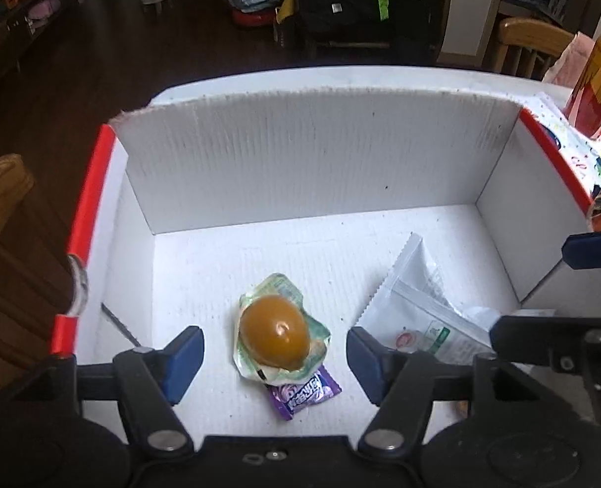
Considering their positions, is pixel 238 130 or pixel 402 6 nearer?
pixel 238 130

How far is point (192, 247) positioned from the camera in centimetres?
26.6

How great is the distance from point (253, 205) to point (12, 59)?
2.854m

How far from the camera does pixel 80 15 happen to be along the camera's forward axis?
258.3 centimetres

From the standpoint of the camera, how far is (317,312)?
0.792 feet

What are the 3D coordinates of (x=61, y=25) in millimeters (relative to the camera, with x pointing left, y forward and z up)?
(2212, 2480, 2083)

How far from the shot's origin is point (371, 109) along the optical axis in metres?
0.217

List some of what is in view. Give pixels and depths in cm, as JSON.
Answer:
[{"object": "box", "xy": [310, 169], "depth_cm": 24.7}, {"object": "small purple candy packet", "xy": [302, 394], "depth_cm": 20.1}, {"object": "white pouch", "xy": [424, 307], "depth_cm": 20.3}, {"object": "brown egg-shaped snack", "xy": [275, 332], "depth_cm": 20.1}]

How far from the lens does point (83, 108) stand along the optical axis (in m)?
1.608

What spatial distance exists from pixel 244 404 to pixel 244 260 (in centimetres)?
10.2

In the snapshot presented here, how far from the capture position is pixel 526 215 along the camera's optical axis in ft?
0.767

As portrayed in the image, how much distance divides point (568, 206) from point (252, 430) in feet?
0.778

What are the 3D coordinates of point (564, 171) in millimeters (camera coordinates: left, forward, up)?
(-168, 187, 46)

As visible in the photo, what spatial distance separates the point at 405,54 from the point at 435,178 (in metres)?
1.759

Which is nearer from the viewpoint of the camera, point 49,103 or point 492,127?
point 492,127

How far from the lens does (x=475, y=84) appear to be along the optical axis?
434 mm

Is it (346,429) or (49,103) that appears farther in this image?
(49,103)

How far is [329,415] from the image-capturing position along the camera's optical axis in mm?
203
